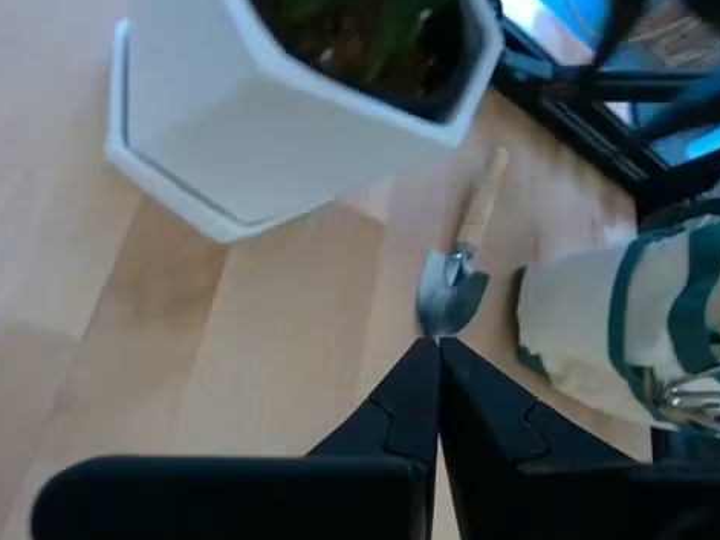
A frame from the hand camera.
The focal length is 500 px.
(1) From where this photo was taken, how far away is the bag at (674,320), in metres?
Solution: The depth is 0.264 metres.
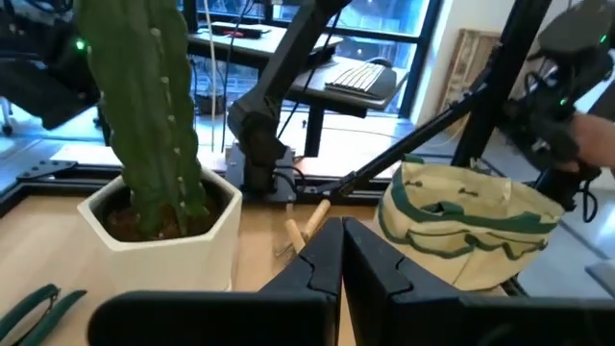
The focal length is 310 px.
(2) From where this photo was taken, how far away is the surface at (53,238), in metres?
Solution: The depth is 0.419 metres.
